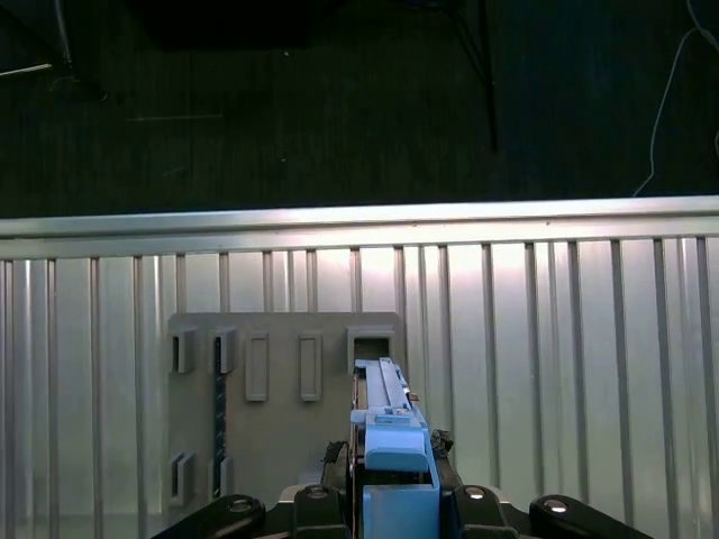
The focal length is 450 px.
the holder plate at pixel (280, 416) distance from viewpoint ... 15.3 in
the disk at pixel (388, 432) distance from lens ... 5.5 in
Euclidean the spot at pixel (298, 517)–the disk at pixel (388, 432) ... 1.8 in
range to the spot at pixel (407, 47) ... 48.4 in
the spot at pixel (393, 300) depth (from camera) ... 15.8 in
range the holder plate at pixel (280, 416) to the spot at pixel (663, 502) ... 13.9 in
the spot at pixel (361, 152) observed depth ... 48.0 in
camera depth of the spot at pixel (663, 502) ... 15.7 in
